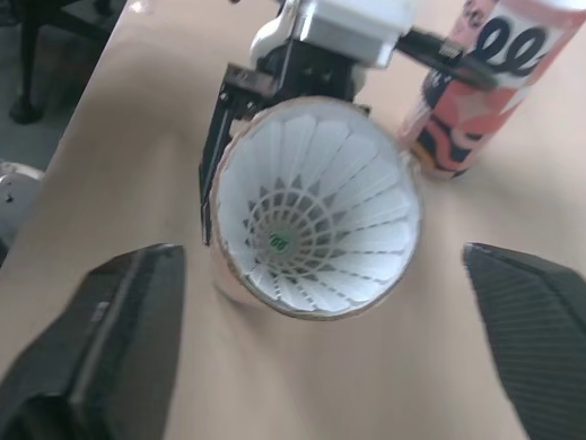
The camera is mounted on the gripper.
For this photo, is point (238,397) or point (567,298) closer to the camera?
point (567,298)
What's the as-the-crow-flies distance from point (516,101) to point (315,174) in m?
0.182
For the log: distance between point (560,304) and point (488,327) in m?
0.027
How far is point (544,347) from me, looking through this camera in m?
0.074
